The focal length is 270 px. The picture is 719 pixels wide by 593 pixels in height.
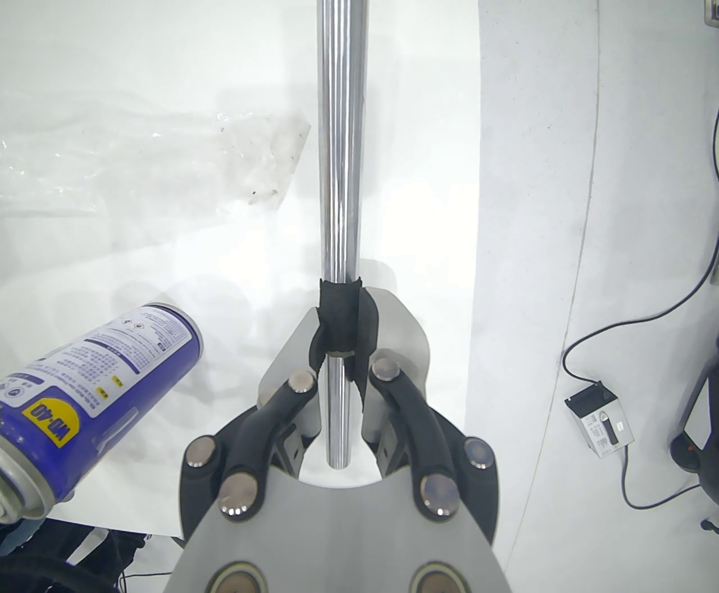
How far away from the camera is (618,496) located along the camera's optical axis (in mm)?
914

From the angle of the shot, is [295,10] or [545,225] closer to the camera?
[295,10]

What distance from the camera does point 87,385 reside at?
9.5cm

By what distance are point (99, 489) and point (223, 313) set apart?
223mm

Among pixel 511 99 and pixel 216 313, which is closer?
pixel 216 313

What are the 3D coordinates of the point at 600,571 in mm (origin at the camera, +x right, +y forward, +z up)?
(1166, 1080, -1227)

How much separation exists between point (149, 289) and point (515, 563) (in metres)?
1.63

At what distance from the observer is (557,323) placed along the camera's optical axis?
2.424 feet

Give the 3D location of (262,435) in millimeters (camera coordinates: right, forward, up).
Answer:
(-21, 69, -34)

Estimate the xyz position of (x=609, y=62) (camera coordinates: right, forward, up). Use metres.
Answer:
(0.631, 0.548, 0.575)

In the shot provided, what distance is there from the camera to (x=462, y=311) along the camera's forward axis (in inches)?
5.41

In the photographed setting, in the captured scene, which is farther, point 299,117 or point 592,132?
point 592,132

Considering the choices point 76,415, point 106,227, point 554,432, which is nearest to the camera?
point 76,415

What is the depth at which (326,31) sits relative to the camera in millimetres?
73

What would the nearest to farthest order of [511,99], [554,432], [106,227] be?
[106,227]
[511,99]
[554,432]

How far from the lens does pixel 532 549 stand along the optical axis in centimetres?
102.4

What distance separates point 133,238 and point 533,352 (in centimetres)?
92.7

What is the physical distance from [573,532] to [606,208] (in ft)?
4.00

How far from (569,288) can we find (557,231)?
0.534 feet

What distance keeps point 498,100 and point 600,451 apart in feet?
3.45

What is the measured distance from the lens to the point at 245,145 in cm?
11.8

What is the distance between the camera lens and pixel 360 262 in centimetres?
13.3

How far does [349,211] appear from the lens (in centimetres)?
9.8
